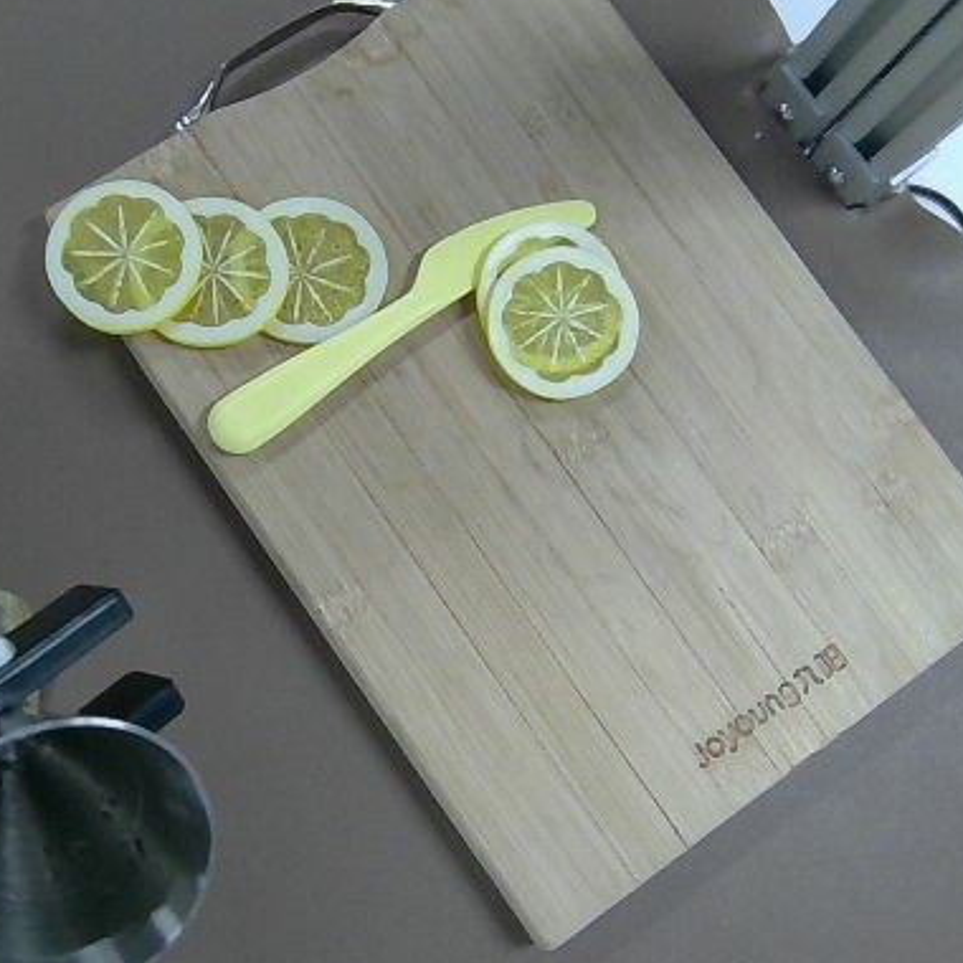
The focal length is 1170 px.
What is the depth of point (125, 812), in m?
0.217
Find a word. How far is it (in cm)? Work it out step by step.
Pixel: (829, 662)
Edge pixels: (699, 761), (843, 652)
Apparent span = sqrt((843 - 699)^2 + (761 - 652)^2) = 181 px
True span: about 6.9 cm
Distance = focal length * true span / apparent span = 1170 * 6.9 / 181 = 44.6 cm
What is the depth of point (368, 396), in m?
0.436
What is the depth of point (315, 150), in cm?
44.8
